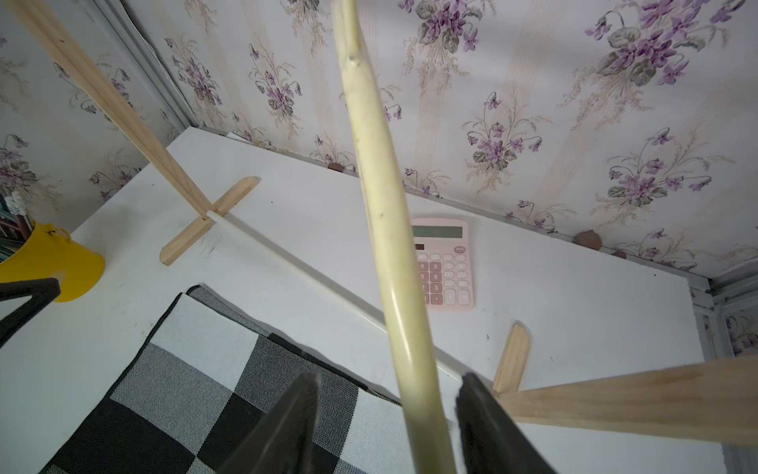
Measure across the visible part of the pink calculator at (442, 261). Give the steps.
True size ≈ 14.6 cm
Edges: (439, 218), (447, 309)
Size in the image = √((447 − 439)² + (309 − 218)²) = 91 px
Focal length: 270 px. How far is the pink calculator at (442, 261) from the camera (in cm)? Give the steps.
Depth = focal length × true size ÷ size in the image = 270 × 14.6 ÷ 91 = 43.3 cm
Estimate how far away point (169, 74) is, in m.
0.642
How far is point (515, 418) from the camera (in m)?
0.292
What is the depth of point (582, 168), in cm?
42.4
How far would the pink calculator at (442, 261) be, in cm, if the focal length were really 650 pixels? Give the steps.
Depth = focal length × true size ÷ size in the image = 650 × 14.6 ÷ 91 = 104.3 cm
